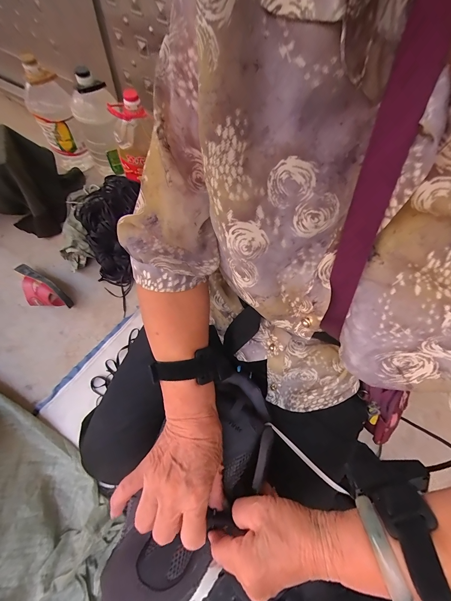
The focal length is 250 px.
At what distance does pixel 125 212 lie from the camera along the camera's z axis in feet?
3.121

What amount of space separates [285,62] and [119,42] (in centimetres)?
124.9

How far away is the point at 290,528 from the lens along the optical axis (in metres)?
0.215

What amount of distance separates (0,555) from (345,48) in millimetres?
909

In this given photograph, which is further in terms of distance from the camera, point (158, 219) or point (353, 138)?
point (158, 219)

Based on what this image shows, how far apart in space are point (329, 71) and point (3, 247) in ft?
3.950

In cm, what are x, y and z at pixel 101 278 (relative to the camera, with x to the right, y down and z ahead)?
(-43.5, -7.8, 88.1)

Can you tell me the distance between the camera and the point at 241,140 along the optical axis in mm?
142

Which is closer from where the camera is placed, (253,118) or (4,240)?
(253,118)

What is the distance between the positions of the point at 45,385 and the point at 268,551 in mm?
777

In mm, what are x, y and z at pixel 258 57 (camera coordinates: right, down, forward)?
(17, -124, 129)

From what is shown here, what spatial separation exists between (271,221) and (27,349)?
0.919 metres

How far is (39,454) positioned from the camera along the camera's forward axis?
651mm

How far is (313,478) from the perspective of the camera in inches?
13.50

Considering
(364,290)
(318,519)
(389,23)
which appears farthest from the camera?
(318,519)

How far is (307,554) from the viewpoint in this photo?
0.664ft

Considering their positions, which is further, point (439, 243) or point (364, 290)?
point (364, 290)

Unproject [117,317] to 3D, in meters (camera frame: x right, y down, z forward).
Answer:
(-0.368, 0.059, 0.857)

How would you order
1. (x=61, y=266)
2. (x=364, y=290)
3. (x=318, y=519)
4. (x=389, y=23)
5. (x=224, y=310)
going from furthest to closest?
(x=61, y=266) → (x=224, y=310) → (x=318, y=519) → (x=364, y=290) → (x=389, y=23)

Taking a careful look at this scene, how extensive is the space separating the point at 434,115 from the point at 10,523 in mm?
917

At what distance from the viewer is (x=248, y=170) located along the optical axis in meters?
0.150

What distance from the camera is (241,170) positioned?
149 millimetres

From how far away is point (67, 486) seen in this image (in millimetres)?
640
